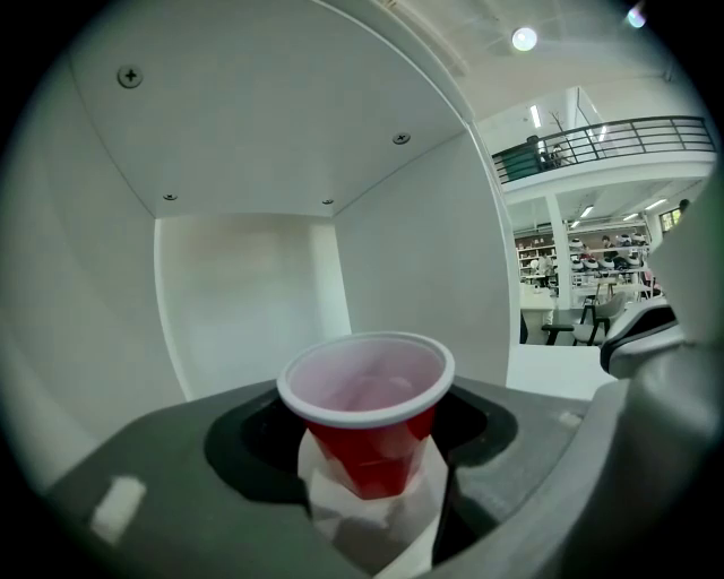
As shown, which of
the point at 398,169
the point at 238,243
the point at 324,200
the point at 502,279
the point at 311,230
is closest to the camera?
the point at 502,279

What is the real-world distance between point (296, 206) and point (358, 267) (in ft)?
0.382

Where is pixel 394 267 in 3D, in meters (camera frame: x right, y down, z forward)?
(0.034, -0.026, 0.188)

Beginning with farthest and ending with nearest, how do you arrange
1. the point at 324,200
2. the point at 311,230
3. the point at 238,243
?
1. the point at 311,230
2. the point at 238,243
3. the point at 324,200

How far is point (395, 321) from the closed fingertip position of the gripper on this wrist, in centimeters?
9.5

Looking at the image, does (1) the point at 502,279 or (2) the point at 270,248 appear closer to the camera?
(1) the point at 502,279

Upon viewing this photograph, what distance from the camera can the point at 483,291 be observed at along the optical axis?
0.394 feet

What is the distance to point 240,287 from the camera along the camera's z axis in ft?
0.788

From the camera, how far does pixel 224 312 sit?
224 mm

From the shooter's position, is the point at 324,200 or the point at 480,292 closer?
the point at 480,292

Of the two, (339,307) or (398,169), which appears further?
(339,307)

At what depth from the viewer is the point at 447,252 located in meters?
0.138

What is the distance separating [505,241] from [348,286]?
20.5 cm

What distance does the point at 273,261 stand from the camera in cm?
27.2

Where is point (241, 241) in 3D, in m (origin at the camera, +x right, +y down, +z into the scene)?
(-0.202, -0.082, 0.240)

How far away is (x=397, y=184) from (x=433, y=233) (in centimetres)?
6.8

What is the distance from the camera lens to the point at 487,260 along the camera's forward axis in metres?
0.115

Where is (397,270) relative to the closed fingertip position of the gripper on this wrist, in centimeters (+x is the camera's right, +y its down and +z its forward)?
(2.9, -7.5, 7.5)

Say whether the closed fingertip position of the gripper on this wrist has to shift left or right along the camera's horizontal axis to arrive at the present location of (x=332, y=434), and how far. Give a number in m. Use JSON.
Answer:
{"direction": "left", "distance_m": 0.021}

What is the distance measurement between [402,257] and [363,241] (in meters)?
0.065

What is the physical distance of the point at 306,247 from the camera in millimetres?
305

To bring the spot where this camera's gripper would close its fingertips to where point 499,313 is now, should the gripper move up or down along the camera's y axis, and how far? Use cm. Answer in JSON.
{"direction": "up", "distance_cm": 3.5}

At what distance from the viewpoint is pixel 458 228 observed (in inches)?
4.99

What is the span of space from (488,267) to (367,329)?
174 mm

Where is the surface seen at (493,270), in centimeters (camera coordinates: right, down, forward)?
(9.9, -1.5, 11.2)

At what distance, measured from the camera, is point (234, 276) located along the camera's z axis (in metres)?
0.235

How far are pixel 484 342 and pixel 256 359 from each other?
1.047 feet
